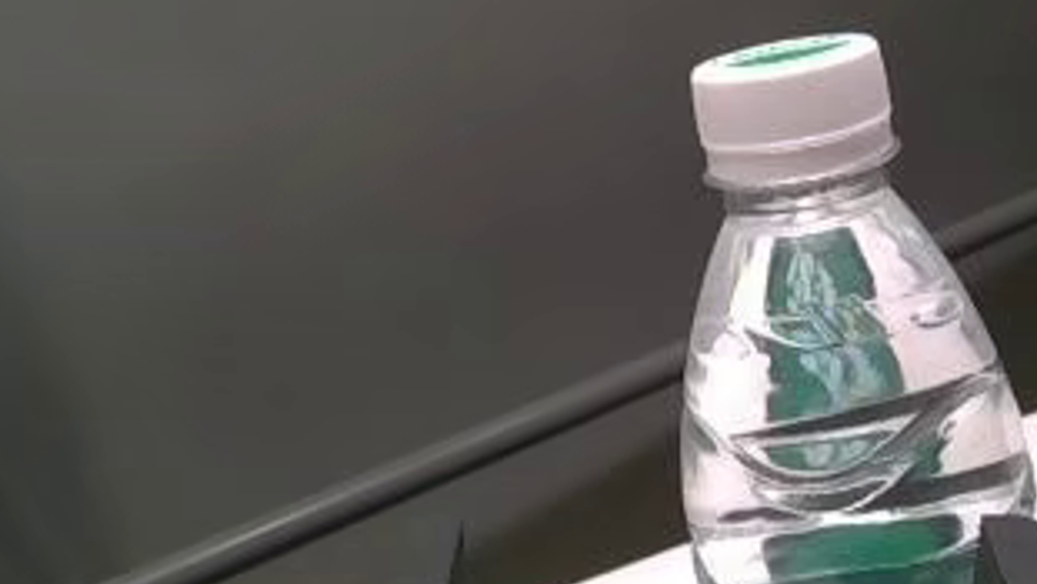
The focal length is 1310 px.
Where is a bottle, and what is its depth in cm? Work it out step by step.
Location: (848, 402)
Opposite edges: (682, 450), (1022, 432)
Size in pixels = sqrt((1022 - 682)^2 + (450 - 432)^2) = 340 px
Physical size: about 5.7 cm
Depth = focal length * physical size / size in pixels = 1310 * 5.7 / 340 = 22.0 cm
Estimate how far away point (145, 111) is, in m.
0.77
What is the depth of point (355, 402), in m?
0.86
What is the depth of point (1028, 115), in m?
1.12
